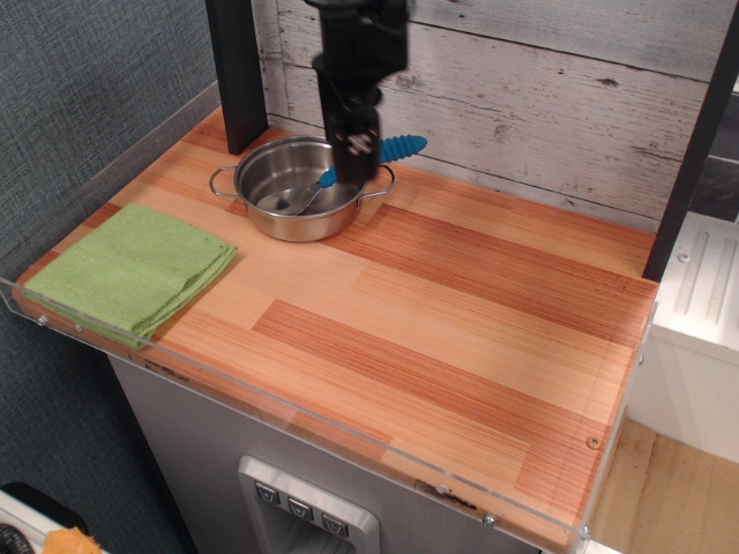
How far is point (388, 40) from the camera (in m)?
0.389
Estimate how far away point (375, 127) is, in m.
0.393
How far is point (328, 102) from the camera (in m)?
0.454
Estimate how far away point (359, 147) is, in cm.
38.9
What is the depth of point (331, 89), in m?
0.448
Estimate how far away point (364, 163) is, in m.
0.418
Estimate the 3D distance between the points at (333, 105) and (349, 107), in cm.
8.7
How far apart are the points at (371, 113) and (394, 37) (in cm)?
4.3
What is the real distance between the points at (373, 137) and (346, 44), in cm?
5.3
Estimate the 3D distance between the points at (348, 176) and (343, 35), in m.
0.081
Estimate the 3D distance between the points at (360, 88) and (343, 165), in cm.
5.1
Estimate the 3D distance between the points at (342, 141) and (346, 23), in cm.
6.3
